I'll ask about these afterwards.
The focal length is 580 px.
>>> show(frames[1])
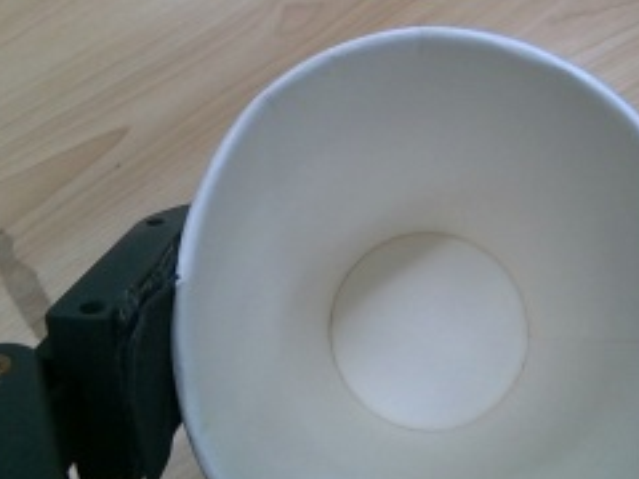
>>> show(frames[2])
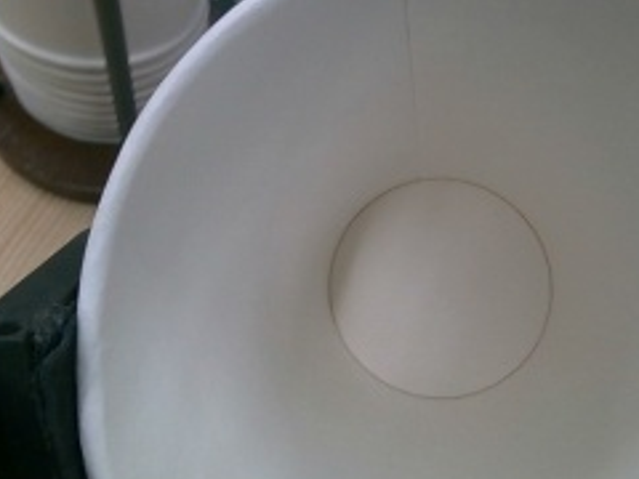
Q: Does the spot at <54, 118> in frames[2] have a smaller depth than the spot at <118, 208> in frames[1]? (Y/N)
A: N.
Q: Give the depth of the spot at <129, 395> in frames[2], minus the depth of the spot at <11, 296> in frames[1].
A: -4.4 in.
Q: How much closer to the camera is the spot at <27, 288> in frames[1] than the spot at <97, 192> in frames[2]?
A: 1.6 in.
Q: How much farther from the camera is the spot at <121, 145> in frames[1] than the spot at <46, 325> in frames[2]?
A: 5.2 in.
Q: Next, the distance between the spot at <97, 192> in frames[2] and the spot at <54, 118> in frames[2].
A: 1.2 in.
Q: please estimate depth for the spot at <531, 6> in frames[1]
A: 8.4 in.
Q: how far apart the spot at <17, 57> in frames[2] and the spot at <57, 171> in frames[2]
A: 1.7 in.
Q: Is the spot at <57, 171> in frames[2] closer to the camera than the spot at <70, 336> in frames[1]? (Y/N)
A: N.
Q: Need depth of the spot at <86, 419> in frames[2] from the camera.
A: 2.6 in.
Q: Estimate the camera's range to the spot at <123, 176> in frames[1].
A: 7.6 in.
